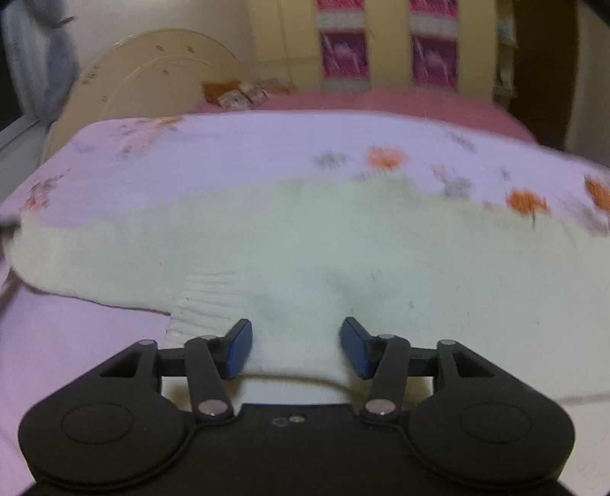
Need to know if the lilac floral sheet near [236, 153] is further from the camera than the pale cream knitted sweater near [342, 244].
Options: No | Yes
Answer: Yes
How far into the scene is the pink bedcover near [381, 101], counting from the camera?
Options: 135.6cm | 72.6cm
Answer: 135.6cm
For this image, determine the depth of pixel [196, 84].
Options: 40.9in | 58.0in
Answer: 58.0in
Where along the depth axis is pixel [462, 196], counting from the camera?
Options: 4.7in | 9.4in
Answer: 9.4in
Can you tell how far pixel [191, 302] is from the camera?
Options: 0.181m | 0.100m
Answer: 0.181m
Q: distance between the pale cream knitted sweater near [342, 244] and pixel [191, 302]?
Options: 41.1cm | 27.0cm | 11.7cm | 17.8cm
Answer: 11.7cm
